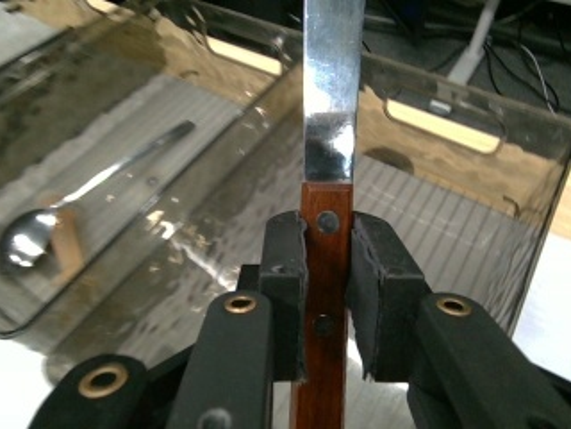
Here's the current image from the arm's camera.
The picture puts the surface at (218, 208) at a depth of 21.6 cm.
Of the surface at (488, 333) and the surface at (157, 111), the one farther from the camera is the surface at (157, 111).
Measured from the camera, the surface at (484, 403) is 4.8 cm away.
Looking at the surface at (361, 231) and the surface at (543, 277), what sits nearer the lens is the surface at (361, 231).
The camera sees the surface at (252, 306) at a depth of 6.7 cm.
